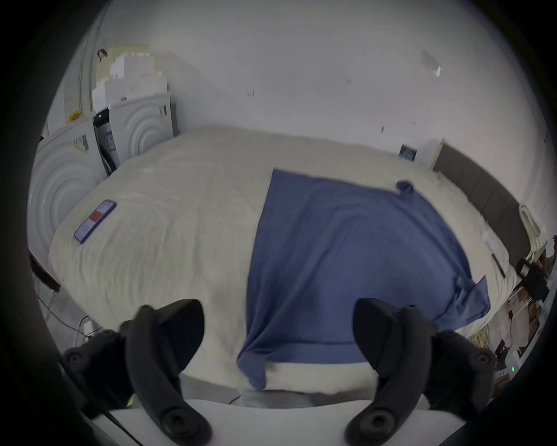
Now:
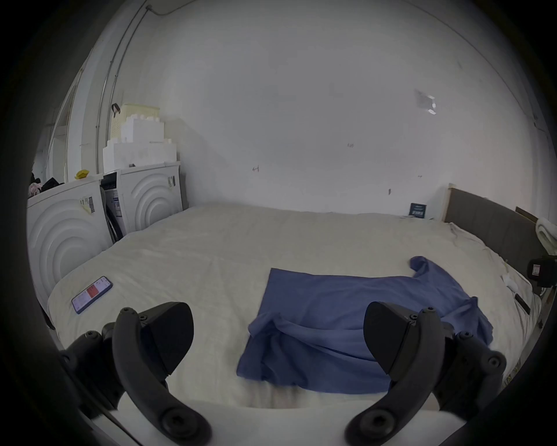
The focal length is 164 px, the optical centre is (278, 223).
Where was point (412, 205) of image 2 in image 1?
[404, 146]
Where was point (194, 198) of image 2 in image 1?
[185, 125]
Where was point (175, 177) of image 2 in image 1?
[166, 106]
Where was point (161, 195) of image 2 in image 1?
[153, 124]
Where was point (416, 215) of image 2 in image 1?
[406, 156]
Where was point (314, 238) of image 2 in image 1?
[309, 153]
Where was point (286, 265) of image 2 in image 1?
[286, 169]
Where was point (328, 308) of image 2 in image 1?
[327, 199]
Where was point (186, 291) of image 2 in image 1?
[194, 190]
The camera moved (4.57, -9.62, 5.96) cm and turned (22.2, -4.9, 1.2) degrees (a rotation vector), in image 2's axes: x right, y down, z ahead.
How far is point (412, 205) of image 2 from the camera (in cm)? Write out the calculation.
Same point in image 1: (404, 146)
Lens distortion: too large to triangulate
Estimated depth ~ 99.9 cm
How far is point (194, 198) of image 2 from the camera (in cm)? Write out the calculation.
Same point in image 1: (185, 125)
Lens distortion: too large to triangulate
Estimated depth ~ 126.4 cm
